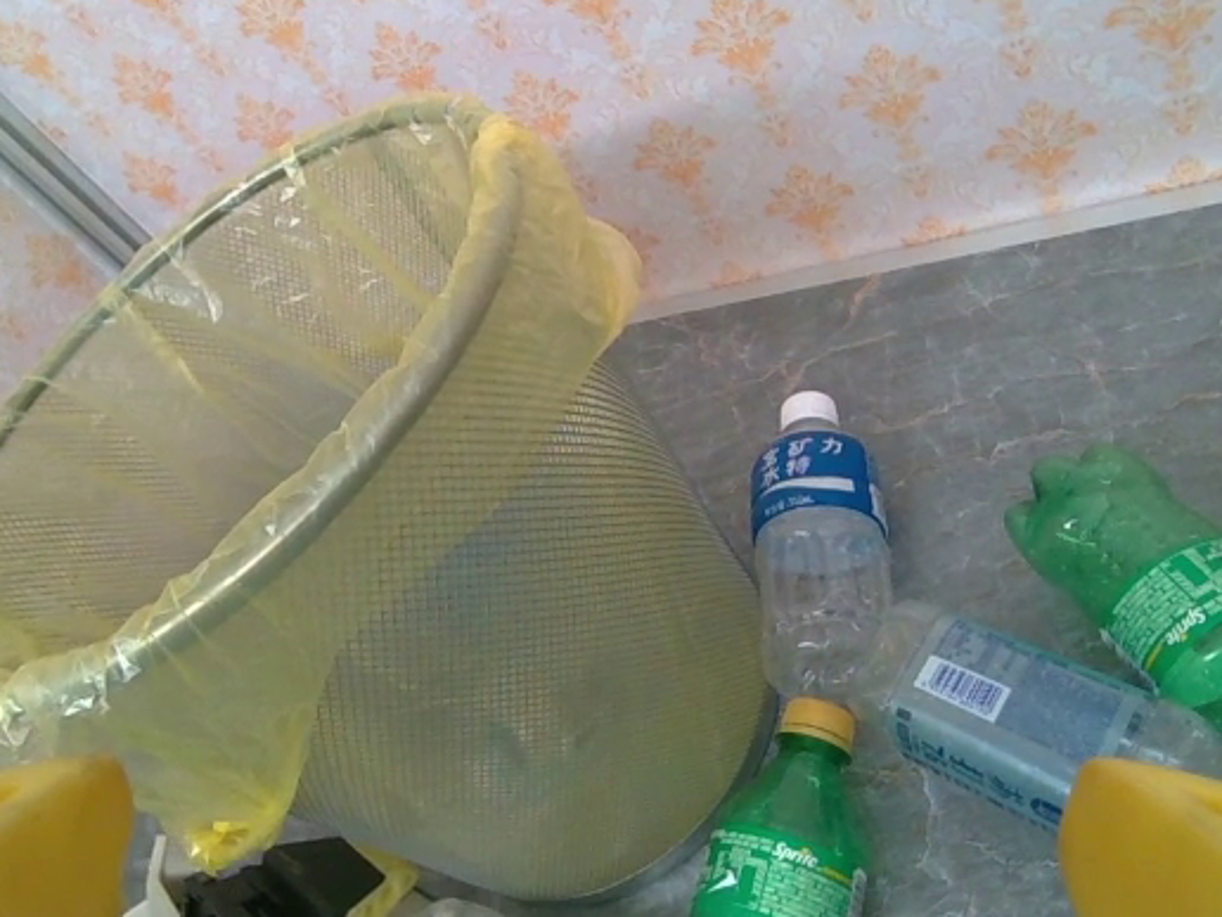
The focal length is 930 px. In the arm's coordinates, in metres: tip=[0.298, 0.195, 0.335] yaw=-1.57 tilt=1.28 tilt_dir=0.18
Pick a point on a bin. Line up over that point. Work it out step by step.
Bin: pixel (541, 605)
Going straight down, the gripper lands: below the image
Gap right in the image ≈ -0.091 m
Gap up in the image ≈ 0.132 m
Image right, in the arm's axes = (cos(yaw), sin(yaw)) = (cos(-1.57), sin(-1.57)) = (0.001, -1.000)
Image up, in the arm's axes = (-sin(yaw), cos(yaw)) = (1.000, 0.001)
Move = gap right × image right + gap up × image up = -0.091 × (0.001, -1.000) + 0.132 × (1.000, 0.001) = (0.132, 0.091) m
Goal = tip + move = (0.298, 0.195) + (0.132, 0.091) = (0.430, 0.286) m
Distance to move = √(0.132² + 0.091²) = 0.160 m
Lined up before the move (within 0.02 m)? 0.160 ≥ 0.02, so no
